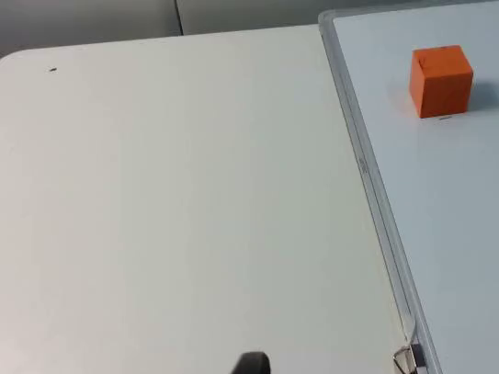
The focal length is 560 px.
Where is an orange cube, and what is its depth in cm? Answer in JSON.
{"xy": [441, 82], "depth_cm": 57.0}
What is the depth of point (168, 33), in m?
0.80
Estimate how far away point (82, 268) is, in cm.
49.8
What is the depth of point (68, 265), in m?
0.50
